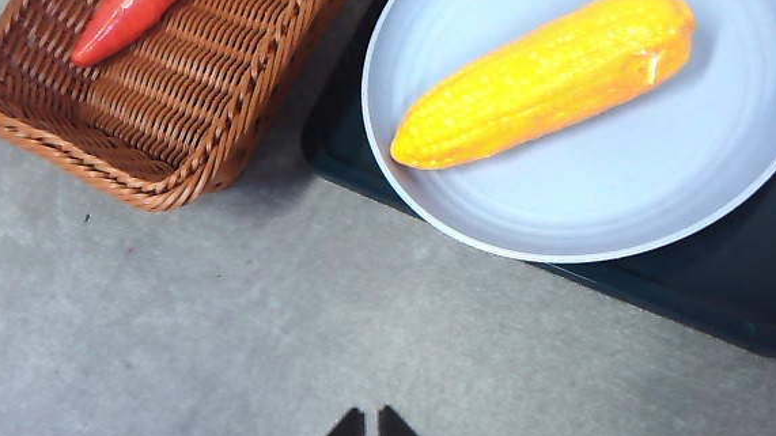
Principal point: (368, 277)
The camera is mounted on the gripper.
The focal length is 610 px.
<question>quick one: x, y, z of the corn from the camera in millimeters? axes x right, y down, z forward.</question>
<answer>(100, -94, 253)</answer>
